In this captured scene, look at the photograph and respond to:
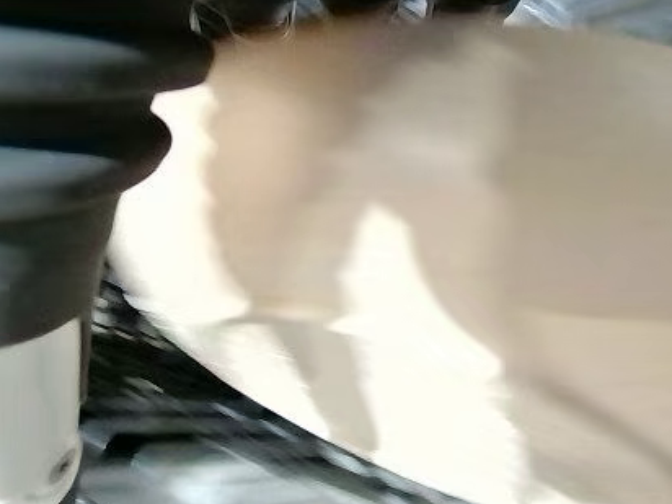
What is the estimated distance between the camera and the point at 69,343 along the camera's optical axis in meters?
0.063

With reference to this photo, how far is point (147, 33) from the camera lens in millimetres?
49

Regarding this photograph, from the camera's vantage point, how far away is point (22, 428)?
0.064 metres

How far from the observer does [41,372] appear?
6.1 cm

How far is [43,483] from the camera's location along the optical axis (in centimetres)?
7.2

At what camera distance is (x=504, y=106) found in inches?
3.84

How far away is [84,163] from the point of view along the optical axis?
0.163ft

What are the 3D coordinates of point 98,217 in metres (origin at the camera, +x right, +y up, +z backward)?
(-0.027, 0.004, -0.056)

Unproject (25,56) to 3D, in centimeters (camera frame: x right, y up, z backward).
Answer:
(-2.6, 1.7, -4.2)

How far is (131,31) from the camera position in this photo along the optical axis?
48 millimetres

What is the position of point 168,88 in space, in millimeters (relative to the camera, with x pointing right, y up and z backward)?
(-18, 18, -55)

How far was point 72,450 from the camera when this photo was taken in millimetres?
75
